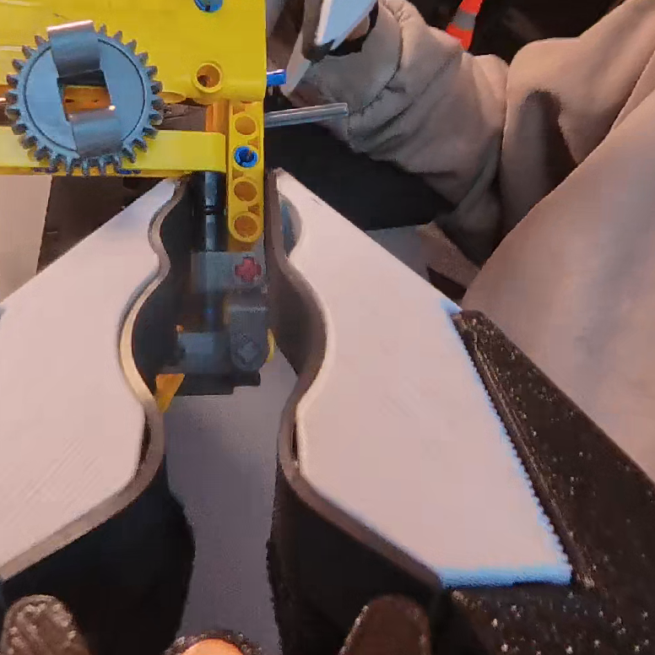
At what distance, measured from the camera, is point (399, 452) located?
3.15 inches

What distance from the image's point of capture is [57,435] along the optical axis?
0.248ft

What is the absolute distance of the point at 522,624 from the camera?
6.7 centimetres

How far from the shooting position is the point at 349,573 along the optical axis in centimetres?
7.4

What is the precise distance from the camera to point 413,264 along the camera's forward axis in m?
0.432

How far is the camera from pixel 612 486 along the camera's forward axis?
3.15 inches

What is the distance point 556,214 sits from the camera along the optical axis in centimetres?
33.7
